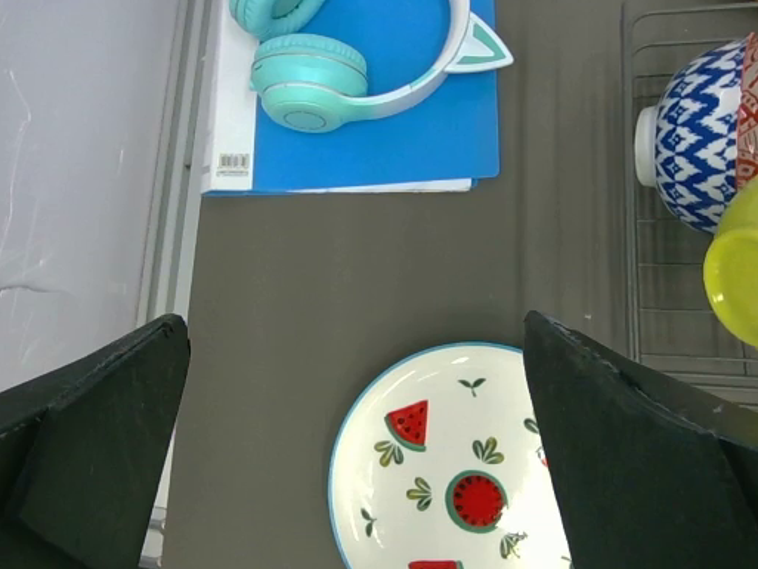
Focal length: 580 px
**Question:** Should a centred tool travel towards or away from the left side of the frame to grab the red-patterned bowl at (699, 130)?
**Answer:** away from

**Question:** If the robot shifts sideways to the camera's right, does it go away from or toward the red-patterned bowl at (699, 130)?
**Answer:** toward

